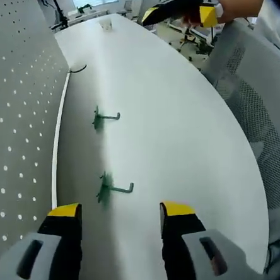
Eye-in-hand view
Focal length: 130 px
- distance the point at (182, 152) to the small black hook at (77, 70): 0.367 meters
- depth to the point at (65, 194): 0.170 meters
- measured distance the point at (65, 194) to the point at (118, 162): 0.097 meters
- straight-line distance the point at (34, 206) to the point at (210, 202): 0.236 meters
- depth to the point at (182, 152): 0.194 meters
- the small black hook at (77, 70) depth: 0.336 meters
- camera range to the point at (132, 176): 0.181 meters
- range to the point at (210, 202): 0.155 meters
